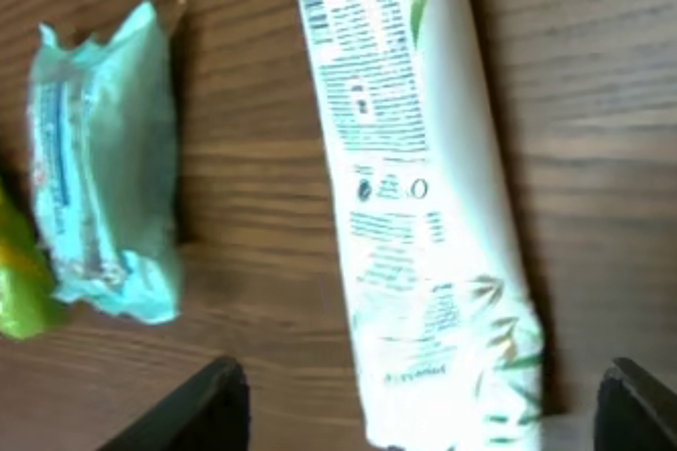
To decrease the gap between the mint-green packet @ 102,110 and the white tube by moving only the mint-green packet @ 102,110, do I sweep it left or right in the image?
=> right
If I put my fingers on the left side of the white tube, from the camera's view, are they between the white tube and the mint-green packet @ 102,110?
=> yes
